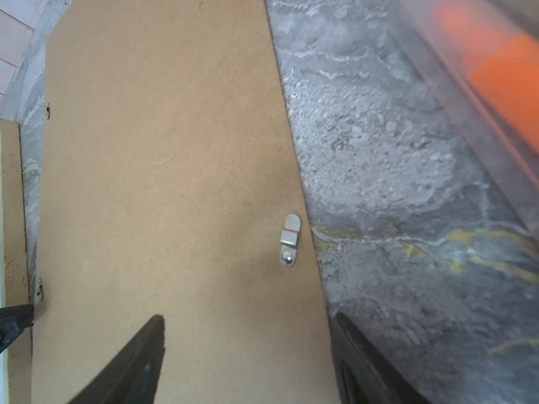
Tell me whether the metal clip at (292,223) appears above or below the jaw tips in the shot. Above
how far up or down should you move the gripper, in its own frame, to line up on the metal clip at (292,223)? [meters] 0.028 meters up
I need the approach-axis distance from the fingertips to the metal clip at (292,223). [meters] 0.030 meters
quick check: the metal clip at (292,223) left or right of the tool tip Right
